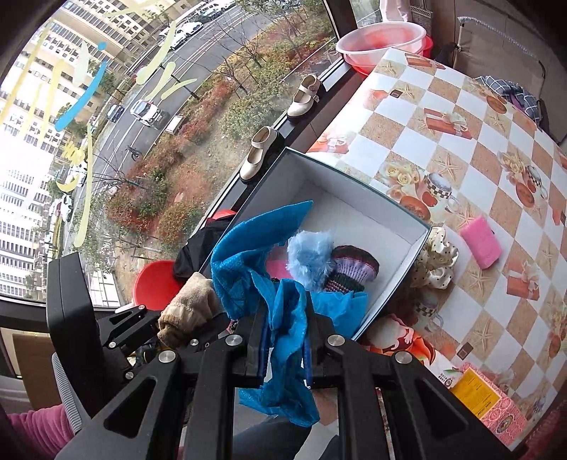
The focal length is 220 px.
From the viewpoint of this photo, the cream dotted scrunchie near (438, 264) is 22.9 centimeters away.
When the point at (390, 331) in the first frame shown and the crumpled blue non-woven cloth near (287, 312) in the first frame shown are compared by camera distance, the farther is the point at (390, 331) in the first frame shown.
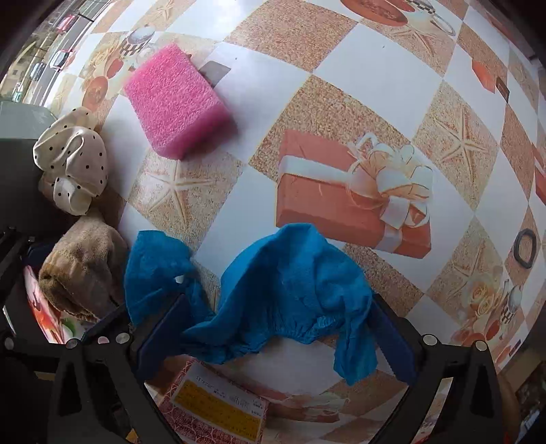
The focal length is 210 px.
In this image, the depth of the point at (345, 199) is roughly 10.2 centimeters.
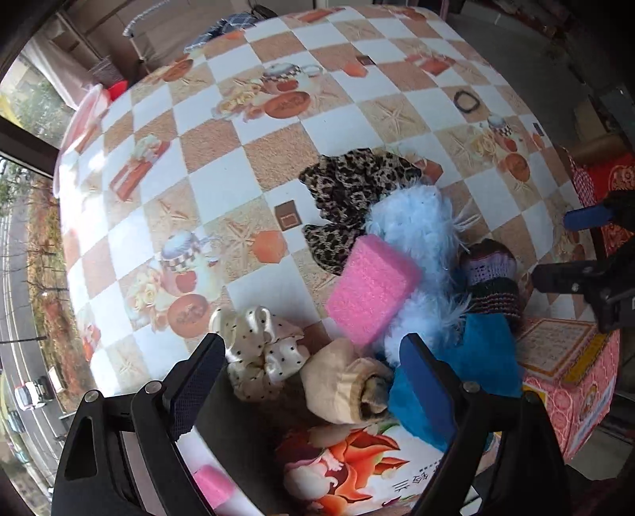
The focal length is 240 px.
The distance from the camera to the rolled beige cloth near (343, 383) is 14.5 centimeters.
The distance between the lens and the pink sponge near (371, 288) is 14.9 centimeters.
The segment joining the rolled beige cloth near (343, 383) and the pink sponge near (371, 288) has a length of 6.4 centimeters.
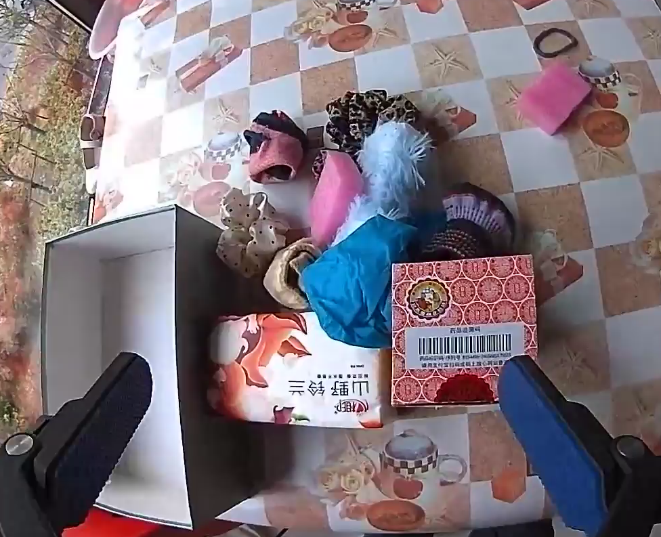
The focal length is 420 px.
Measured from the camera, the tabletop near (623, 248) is 31.2 centimeters away.
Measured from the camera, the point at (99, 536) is 52.6 centimeters away.
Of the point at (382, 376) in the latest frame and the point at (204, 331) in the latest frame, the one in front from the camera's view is the point at (382, 376) in the latest frame.
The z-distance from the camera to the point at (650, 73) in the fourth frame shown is 31.4 centimeters.
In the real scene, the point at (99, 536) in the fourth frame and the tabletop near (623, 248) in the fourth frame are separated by 84.0 centimeters, point to point.
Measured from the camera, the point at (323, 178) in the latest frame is 35.6 centimeters away.
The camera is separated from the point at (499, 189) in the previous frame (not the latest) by 20.9 centimeters.
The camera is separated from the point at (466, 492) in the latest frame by 31.7 centimeters.
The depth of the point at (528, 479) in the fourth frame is 30.2 centimeters.
